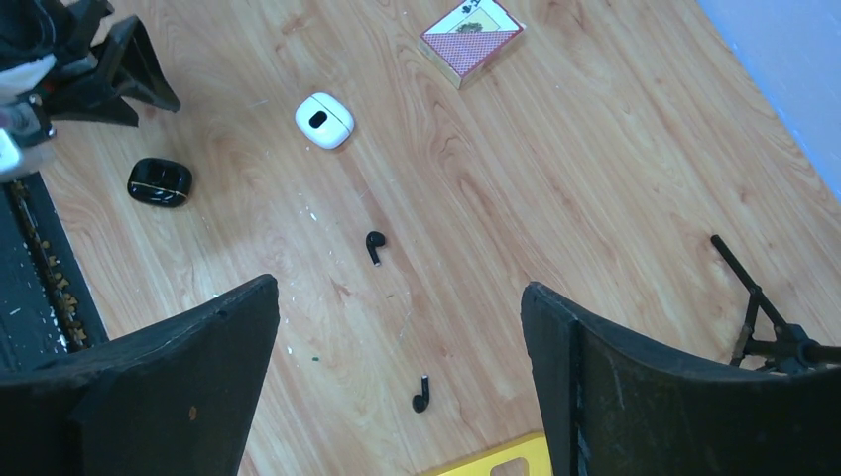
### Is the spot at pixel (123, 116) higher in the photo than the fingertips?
Yes.

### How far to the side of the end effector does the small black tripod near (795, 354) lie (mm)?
About 315 mm to the right.

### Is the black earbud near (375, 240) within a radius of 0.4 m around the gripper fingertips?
yes

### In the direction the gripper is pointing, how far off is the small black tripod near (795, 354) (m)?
0.065 m more.

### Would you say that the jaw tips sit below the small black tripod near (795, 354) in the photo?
No.

